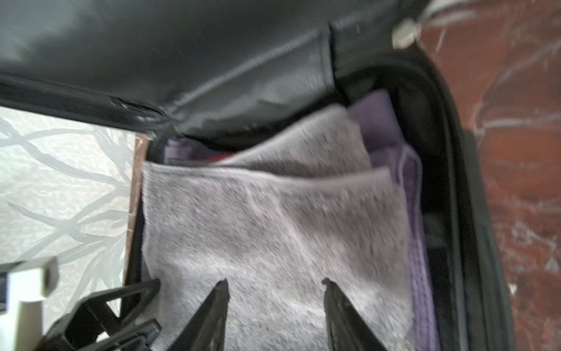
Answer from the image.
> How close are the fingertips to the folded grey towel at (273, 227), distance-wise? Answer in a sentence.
The distance from the fingertips to the folded grey towel at (273, 227) is 6 cm.
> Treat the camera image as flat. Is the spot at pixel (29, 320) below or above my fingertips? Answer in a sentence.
In the camera image, the spot at pixel (29, 320) is below the fingertips.
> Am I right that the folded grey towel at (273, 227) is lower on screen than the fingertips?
No.
